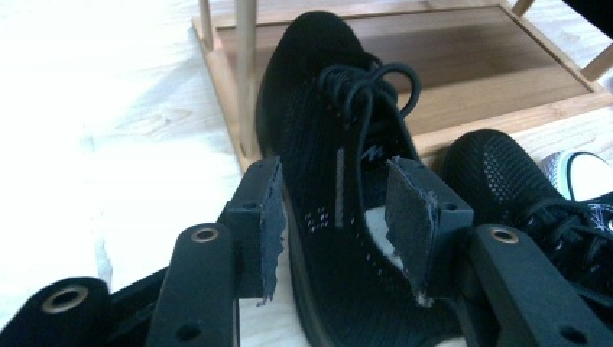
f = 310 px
Estimate the camera's range to the spot at (513, 256).
Options: 0.035 metres | 0.063 metres
Answer:
0.063 metres
Need to know how much deeper the spot at (492, 101) is than the spot at (272, 323).
Options: 0.033 metres | 0.090 metres | 0.149 metres | 0.054 metres
Answer:
0.149 metres
What's the range from the camera to the spot at (461, 255)?
Options: 0.074 metres | 0.024 metres | 0.130 metres | 0.042 metres
Answer:
0.074 metres
So how far away from us is the spot at (599, 33) in this picture?
Options: 0.130 metres | 0.067 metres | 0.253 metres | 0.490 metres
Answer:
0.490 metres
Which is nearer to us in this shot, the spot at (451, 81) or the spot at (278, 93)?
Options: the spot at (278, 93) | the spot at (451, 81)
Answer:
the spot at (278, 93)
Straight-line distance, the spot at (599, 33) to the spot at (461, 255)?
Options: 1.294 metres | 0.638 metres | 0.315 metres
Answer:
0.638 metres
